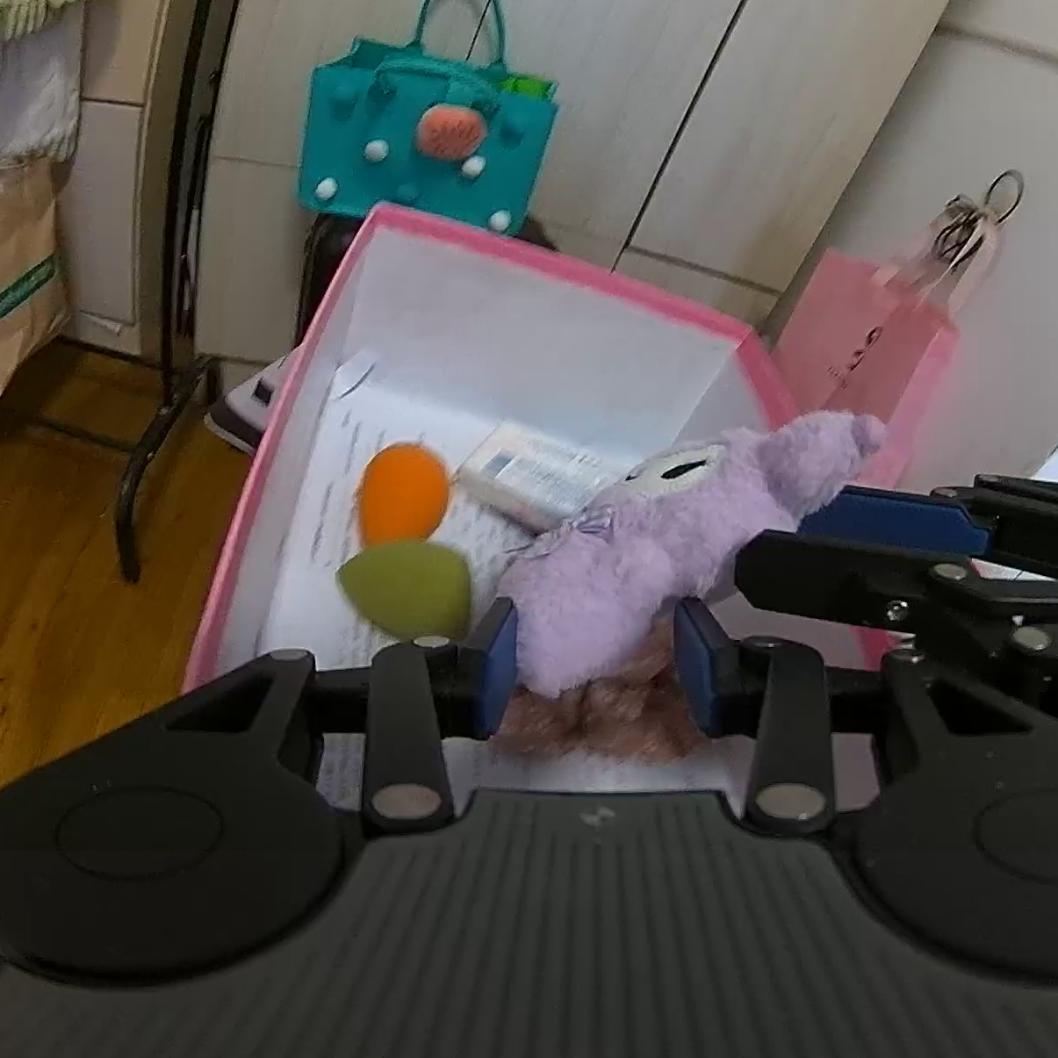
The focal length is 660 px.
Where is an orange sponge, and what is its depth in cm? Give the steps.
Pixel: (402, 500)
Endpoints: (358, 494), (449, 494)
Size in the image = 449 - 358 = 91 px
Physical size ~ 3.9 cm
Depth = focal length * physical size / size in the image = 660 * 3.9 / 91 = 28.3 cm
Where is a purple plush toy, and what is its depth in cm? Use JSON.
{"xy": [661, 536], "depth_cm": 16.2}
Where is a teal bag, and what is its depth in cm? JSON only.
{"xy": [402, 124], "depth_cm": 67.8}
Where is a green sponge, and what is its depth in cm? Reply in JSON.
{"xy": [407, 588], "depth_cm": 23.4}
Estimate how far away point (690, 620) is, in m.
0.139
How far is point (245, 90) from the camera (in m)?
0.740
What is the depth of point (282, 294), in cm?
98.9
